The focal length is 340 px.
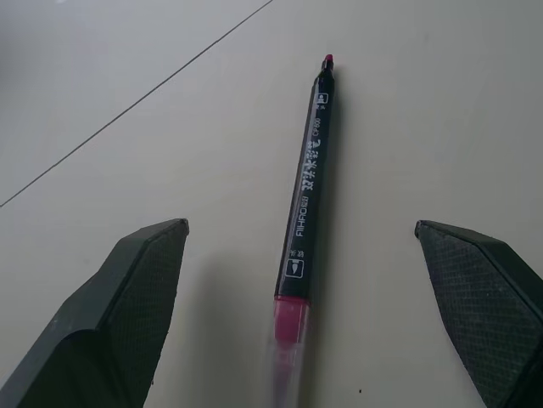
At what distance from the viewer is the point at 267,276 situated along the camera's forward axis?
107mm

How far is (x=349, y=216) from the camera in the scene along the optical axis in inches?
4.50

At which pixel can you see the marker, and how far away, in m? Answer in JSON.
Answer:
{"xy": [308, 183], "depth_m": 0.112}

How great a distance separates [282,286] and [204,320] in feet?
0.09

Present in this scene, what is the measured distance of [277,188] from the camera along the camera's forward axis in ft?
0.40

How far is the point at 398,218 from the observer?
0.362 feet

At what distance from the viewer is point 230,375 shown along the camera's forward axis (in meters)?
0.09

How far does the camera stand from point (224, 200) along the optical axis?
4.82 inches

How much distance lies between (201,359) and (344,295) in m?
0.05

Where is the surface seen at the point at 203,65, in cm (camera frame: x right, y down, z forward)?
(-3.3, -6.8, 16.3)

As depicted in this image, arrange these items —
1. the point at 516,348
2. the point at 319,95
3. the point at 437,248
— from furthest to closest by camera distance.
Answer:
the point at 319,95 → the point at 437,248 → the point at 516,348

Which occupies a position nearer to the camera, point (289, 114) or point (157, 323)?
point (157, 323)

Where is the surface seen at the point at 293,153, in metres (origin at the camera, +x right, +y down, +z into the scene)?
(0.009, -0.020, 0.129)

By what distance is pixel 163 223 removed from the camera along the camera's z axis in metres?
0.09

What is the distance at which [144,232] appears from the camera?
0.08 meters

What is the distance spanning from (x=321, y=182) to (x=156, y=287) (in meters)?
0.06

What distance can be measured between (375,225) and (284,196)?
3.3cm

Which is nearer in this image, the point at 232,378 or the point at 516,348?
the point at 516,348
